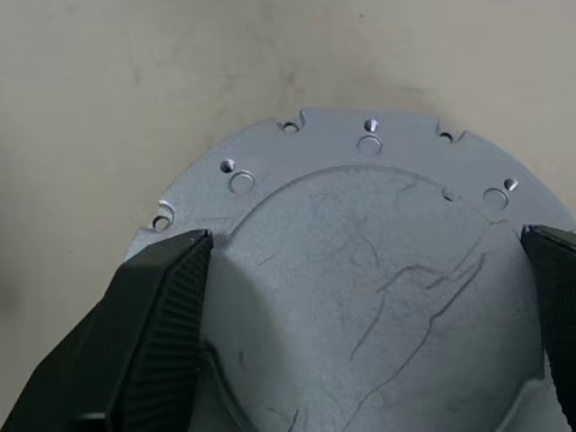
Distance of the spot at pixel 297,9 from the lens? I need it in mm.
roughly 156 millimeters
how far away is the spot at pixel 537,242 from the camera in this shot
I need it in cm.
roughly 9.2 centimeters
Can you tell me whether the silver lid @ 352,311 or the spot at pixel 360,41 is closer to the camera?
the silver lid @ 352,311
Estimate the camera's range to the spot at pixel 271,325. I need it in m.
roughly 0.092 meters
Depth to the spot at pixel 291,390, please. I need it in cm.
roughly 8.8 centimeters
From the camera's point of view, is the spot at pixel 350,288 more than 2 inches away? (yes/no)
yes
